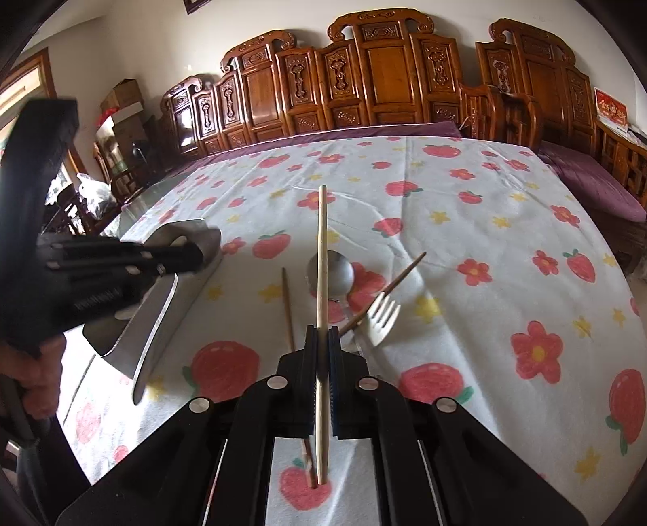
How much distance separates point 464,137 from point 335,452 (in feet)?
3.405

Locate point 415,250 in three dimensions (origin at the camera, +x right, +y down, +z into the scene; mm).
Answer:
(95, -23, 240)

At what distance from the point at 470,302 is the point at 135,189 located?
2.044 meters

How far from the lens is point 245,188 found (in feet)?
1.530

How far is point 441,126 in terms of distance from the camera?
0.845 meters

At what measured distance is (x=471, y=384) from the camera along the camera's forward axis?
138 mm

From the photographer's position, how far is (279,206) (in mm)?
370

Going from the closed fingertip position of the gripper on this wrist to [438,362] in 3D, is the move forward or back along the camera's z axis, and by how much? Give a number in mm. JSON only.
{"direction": "forward", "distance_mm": 27}

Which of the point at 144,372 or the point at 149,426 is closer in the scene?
the point at 149,426

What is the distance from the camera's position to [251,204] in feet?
1.306

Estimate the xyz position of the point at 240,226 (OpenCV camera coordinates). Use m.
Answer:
(-0.121, -0.069, 0.353)

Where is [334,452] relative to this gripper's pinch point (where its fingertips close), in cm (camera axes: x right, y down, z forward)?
(0.7, 7.9, 0.0)

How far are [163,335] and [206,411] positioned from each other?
203mm

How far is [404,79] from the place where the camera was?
84.4 cm

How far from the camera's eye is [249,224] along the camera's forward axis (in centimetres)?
35.1

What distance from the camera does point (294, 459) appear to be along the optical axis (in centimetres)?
13.1

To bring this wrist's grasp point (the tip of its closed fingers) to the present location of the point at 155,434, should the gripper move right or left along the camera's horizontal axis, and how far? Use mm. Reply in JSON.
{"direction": "left", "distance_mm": 50}

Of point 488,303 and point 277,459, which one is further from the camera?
point 488,303

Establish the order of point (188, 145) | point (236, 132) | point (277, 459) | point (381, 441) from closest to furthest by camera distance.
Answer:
point (381, 441) < point (277, 459) < point (236, 132) < point (188, 145)

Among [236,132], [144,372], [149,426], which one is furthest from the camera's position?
[236,132]

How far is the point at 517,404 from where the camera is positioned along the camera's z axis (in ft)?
0.374

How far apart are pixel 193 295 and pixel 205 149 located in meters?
1.605

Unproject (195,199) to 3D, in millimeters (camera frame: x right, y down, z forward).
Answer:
(-298, -173, 514)

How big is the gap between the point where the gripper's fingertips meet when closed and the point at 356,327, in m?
0.067

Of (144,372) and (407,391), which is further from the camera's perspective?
(144,372)

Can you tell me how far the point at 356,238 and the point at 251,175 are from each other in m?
0.355

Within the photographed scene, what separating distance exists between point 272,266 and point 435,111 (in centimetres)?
111.4
